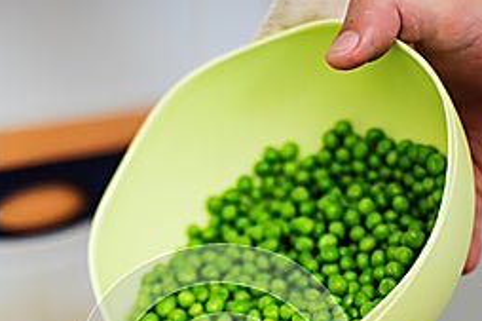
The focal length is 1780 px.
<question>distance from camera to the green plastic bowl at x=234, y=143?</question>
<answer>The green plastic bowl at x=234, y=143 sits about 72.0cm away.</answer>
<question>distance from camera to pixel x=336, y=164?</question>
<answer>Somewhere near 71.0cm.</answer>
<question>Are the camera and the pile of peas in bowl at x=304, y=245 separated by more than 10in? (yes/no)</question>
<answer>Yes.</answer>
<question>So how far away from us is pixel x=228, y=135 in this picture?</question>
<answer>71.9cm, roughly.</answer>
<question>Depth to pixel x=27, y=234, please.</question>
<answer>Depth: 90.3cm.</answer>
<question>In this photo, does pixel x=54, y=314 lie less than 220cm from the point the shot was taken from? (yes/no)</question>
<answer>Yes.</answer>
